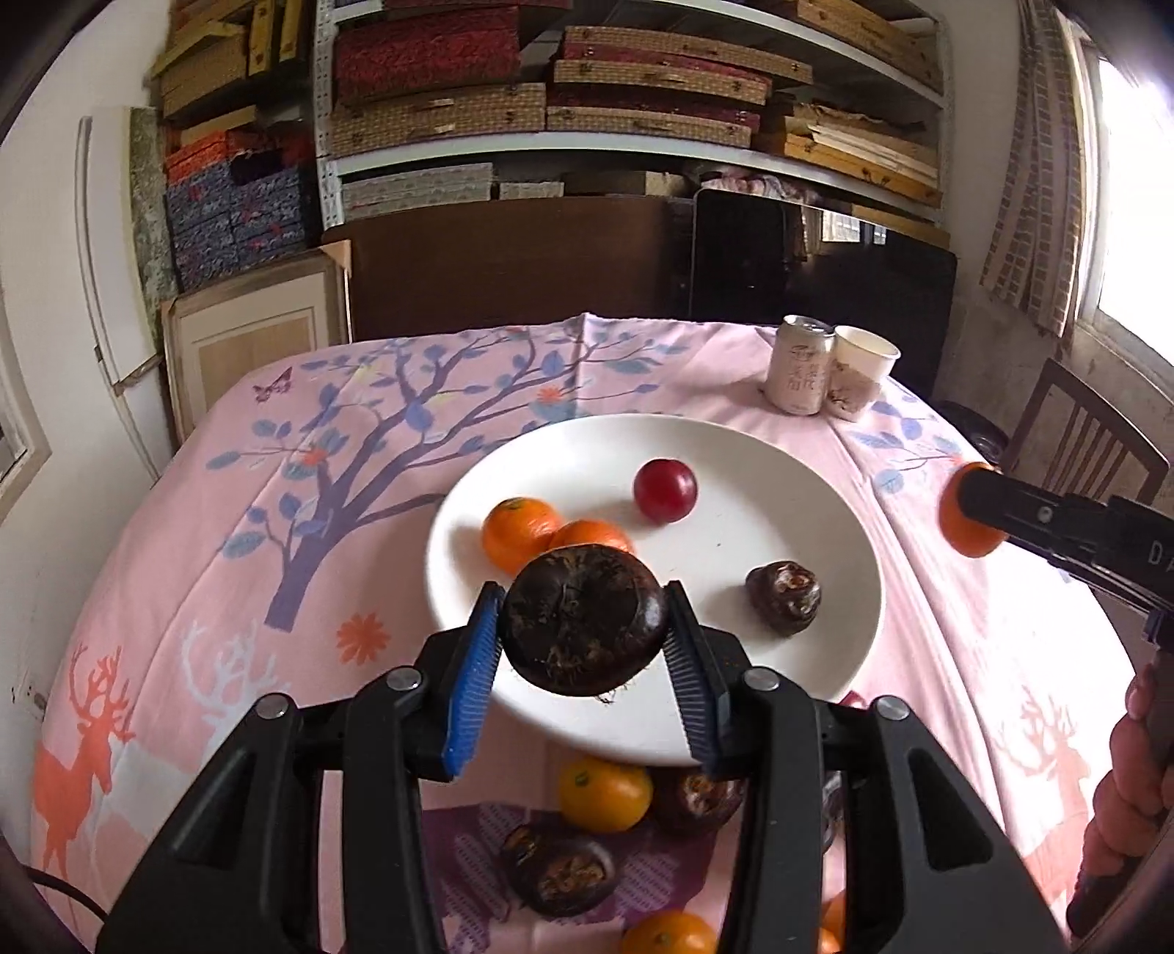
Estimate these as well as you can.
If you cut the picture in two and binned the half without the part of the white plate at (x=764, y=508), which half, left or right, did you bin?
left

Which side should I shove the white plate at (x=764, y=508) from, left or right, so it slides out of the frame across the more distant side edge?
right

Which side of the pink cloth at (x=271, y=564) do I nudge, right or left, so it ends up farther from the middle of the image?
right

